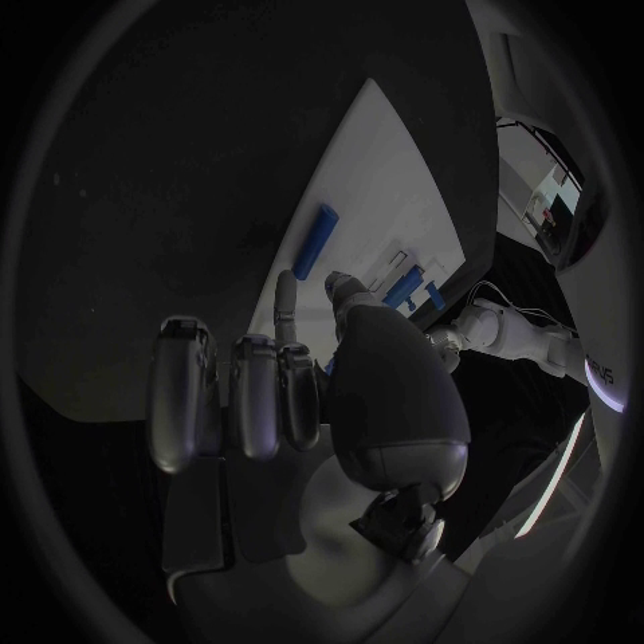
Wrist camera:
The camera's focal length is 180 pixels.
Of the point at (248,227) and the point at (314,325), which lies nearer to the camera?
The point at (248,227).
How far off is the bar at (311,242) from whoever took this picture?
12.4 centimeters.
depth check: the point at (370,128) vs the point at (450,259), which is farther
The point at (450,259).
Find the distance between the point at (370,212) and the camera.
13.9 centimeters.
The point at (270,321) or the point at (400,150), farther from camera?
The point at (270,321).
